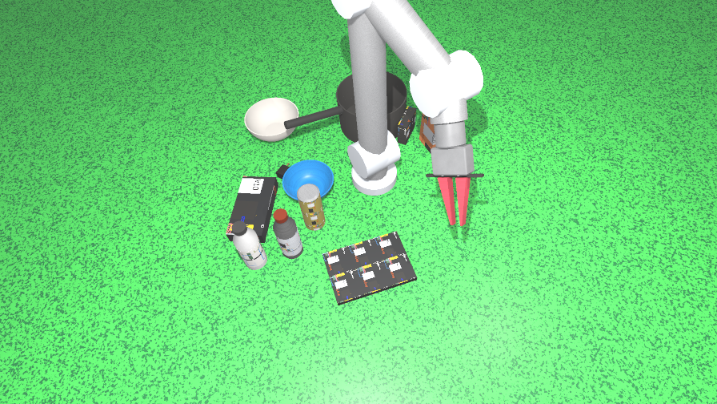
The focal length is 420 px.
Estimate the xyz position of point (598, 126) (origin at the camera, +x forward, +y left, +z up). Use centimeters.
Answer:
(121.9, -70.3, 22.1)

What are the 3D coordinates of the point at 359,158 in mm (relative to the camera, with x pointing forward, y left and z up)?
(1017, -3, 106)

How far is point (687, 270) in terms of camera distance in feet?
3.134

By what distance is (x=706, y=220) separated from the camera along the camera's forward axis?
102.6 centimetres

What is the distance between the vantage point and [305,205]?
0.962m

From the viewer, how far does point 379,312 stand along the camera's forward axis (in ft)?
3.051

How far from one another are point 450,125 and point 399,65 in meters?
0.713

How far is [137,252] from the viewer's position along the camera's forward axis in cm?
104.4

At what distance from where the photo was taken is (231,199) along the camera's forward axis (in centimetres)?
112.3

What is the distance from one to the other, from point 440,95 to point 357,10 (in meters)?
0.202

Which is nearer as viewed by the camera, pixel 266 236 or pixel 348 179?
pixel 266 236

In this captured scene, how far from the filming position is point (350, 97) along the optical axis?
1.275 metres

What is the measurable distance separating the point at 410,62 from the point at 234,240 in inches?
20.47

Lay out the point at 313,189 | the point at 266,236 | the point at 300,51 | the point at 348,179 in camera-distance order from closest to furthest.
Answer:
the point at 313,189, the point at 266,236, the point at 348,179, the point at 300,51

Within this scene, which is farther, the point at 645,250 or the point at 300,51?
the point at 300,51

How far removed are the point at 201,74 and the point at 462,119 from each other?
102.2 centimetres

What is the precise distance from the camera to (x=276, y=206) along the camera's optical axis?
1105 millimetres

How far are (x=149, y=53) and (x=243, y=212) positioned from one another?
86.8cm

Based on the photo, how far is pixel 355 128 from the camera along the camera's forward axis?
1.168 m

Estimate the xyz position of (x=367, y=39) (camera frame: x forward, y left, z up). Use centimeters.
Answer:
(76.8, -1.7, 29.8)

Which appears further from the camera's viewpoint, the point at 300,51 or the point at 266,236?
the point at 300,51

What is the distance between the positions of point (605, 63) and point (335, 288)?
1166 millimetres

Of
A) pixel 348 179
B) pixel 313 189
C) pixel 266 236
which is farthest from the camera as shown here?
pixel 348 179
